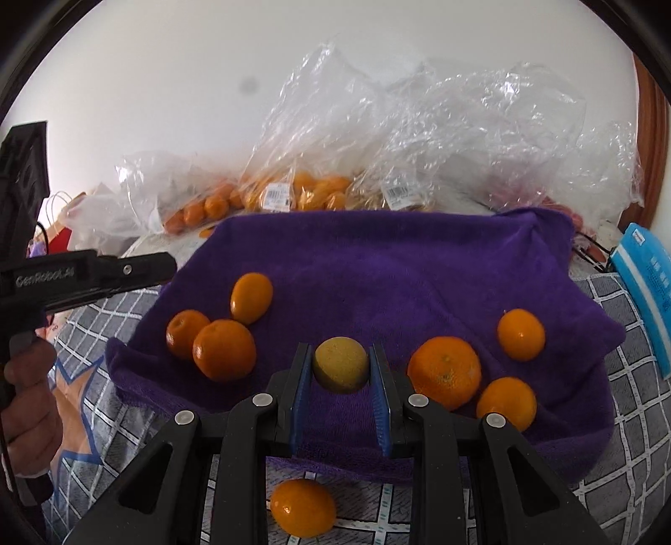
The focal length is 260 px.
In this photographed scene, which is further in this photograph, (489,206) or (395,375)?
(489,206)

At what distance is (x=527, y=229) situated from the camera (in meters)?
0.19

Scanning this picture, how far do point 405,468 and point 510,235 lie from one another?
0.696ft

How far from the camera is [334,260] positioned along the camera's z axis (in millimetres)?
240

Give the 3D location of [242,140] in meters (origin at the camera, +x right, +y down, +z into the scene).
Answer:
(-0.160, -0.229, 0.384)

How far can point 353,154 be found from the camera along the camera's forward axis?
0.30 metres

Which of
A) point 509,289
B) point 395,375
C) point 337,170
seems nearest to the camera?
point 395,375

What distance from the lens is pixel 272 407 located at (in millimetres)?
71

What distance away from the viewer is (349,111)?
28.1 centimetres

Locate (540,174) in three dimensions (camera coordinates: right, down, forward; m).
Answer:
(0.204, -0.102, 0.186)

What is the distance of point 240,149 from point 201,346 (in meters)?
0.37

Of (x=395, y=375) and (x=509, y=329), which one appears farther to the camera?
(x=509, y=329)

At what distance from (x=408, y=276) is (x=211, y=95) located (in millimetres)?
438

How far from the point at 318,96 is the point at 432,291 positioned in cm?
26.3

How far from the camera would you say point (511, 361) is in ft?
0.43

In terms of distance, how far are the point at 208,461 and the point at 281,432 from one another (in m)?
0.03

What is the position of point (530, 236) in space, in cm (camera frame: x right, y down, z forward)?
(17.6, -3.5, 18.5)

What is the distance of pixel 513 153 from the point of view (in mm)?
184

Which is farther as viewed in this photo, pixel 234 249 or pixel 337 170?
pixel 337 170

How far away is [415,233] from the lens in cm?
23.1

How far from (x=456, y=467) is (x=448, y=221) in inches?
8.42

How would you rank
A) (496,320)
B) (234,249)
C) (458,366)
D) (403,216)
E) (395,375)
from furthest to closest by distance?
(234,249), (403,216), (496,320), (458,366), (395,375)

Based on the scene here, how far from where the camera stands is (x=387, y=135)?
0.27 m
